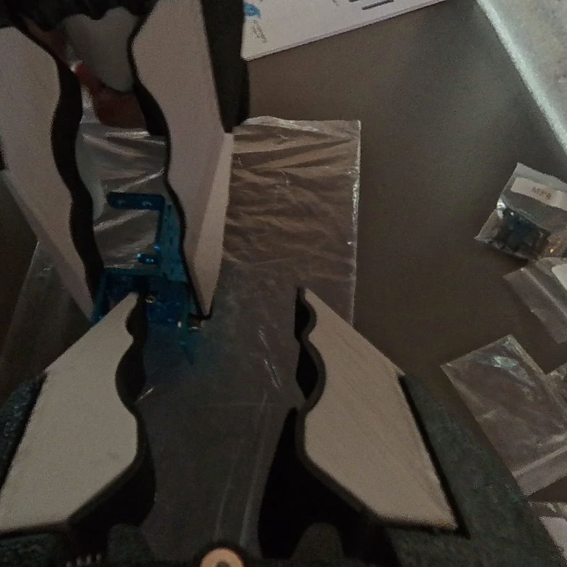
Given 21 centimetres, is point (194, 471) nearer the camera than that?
yes
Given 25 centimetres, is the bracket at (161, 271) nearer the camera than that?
yes
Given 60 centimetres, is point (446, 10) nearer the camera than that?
yes
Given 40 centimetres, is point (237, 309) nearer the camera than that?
yes
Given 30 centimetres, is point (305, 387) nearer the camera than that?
yes
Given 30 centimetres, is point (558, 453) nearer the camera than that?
yes
